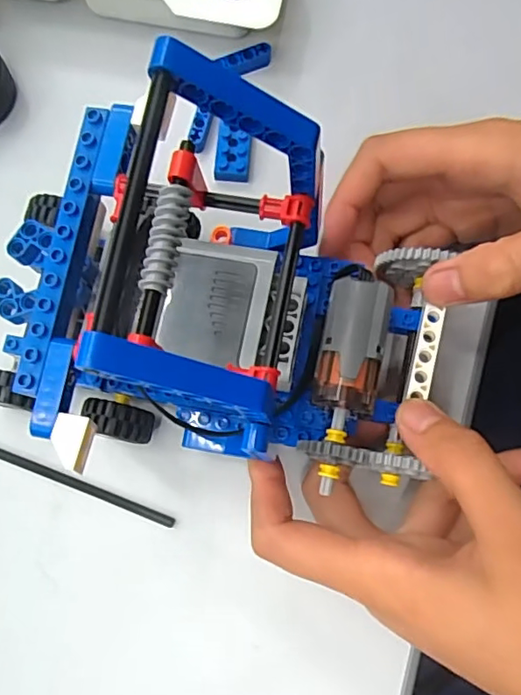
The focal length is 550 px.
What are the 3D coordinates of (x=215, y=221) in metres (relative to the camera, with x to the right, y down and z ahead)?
(-0.020, -0.054, 0.243)

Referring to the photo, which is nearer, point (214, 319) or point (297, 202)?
point (297, 202)

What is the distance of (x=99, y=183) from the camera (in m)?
0.180

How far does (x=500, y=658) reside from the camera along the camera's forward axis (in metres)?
0.161

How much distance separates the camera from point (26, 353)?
163 mm

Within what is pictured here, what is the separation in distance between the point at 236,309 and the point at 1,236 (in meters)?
0.140

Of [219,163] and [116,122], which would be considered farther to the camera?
[219,163]

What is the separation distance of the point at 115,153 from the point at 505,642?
0.190 metres

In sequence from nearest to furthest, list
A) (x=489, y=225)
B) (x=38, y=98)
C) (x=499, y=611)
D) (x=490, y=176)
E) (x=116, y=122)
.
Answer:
(x=499, y=611)
(x=116, y=122)
(x=490, y=176)
(x=489, y=225)
(x=38, y=98)

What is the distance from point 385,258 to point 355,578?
4.75 inches

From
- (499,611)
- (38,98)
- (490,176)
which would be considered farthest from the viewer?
(38,98)

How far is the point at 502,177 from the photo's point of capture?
0.209 m

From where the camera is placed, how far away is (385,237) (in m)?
0.253

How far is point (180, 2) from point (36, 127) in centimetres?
9.1

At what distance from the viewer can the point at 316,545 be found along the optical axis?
0.604 ft

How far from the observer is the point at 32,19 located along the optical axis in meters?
0.288

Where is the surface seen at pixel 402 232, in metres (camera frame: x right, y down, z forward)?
(0.062, -0.050, 0.253)

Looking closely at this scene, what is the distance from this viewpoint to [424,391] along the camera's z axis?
0.682 feet

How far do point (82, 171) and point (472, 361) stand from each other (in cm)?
18.0

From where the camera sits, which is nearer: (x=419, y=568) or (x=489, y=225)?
(x=419, y=568)

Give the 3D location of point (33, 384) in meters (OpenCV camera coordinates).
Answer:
(-0.068, 0.011, 0.163)

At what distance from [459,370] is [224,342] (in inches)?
4.75

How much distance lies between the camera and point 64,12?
0.289 meters
